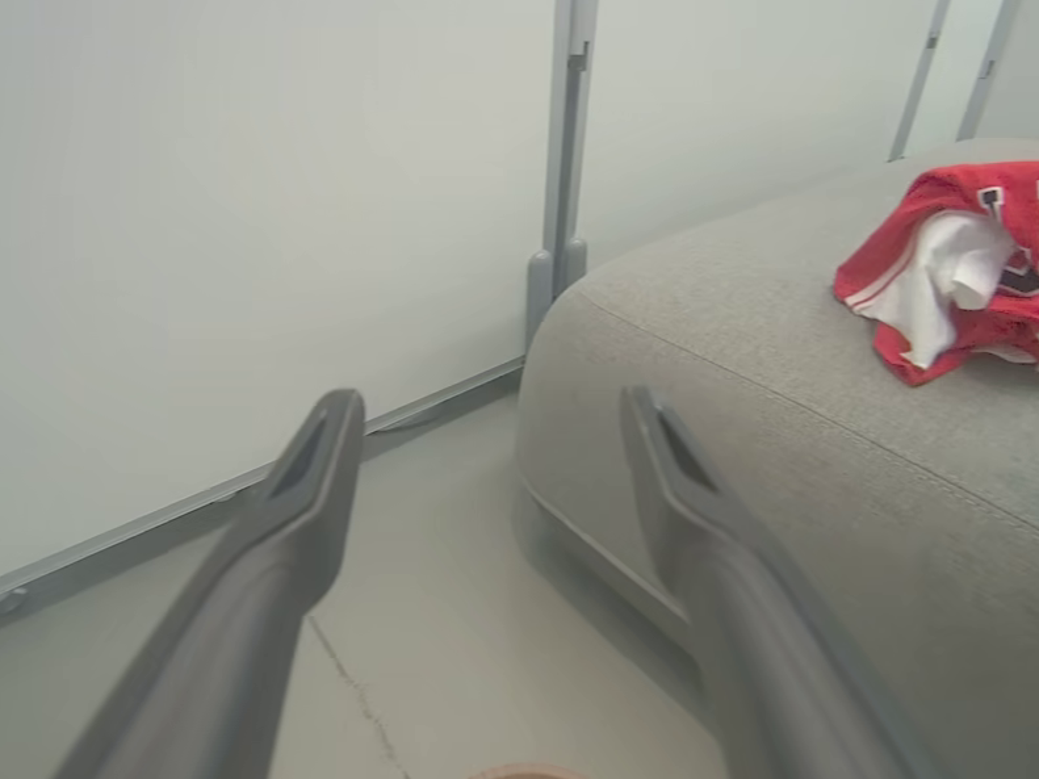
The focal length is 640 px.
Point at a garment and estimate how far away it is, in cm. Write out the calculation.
Location: (985, 264)
Edge pixels: (995, 164), (995, 354)
Size in the image = 354 - 164 = 190 px
True size ~ 11.8 cm
Depth = focal length * true size / size in the image = 640 * 11.8 / 190 = 39.7 cm
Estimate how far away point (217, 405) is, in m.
0.69
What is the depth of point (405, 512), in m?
0.81
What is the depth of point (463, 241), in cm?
81.4
